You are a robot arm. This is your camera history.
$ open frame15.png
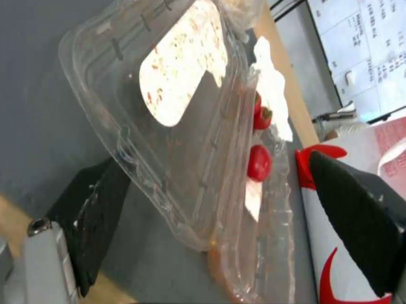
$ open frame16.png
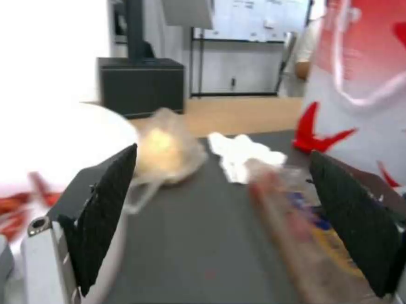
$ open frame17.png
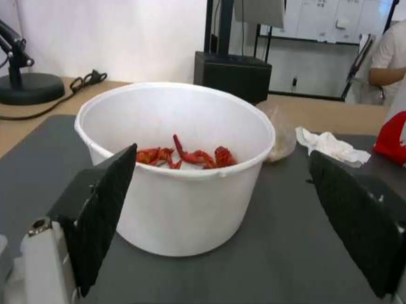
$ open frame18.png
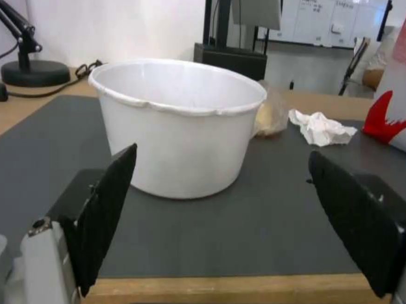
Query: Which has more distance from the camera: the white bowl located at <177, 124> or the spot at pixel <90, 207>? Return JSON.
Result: {"value": "white bowl located at <177, 124>"}
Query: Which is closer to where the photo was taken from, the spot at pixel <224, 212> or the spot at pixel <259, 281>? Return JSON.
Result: {"value": "spot at pixel <259, 281>"}
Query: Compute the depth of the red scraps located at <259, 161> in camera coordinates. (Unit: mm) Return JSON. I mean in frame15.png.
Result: {"value_mm": 209}
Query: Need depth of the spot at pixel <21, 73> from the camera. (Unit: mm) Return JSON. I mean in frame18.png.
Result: {"value_mm": 523}
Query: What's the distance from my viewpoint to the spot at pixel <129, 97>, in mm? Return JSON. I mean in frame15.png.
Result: {"value_mm": 135}
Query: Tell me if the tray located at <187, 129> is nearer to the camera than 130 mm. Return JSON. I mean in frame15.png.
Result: {"value": false}
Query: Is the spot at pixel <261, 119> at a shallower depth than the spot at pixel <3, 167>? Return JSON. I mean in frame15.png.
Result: {"value": false}
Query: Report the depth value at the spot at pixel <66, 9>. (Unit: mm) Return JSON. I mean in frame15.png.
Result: {"value_mm": 118}
